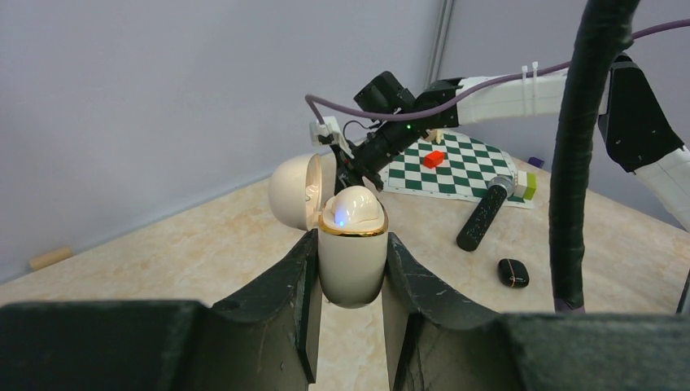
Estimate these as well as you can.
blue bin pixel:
Not in frame
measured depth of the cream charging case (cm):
10.6
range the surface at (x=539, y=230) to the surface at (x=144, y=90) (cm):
74.8
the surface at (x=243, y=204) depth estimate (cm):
68.9
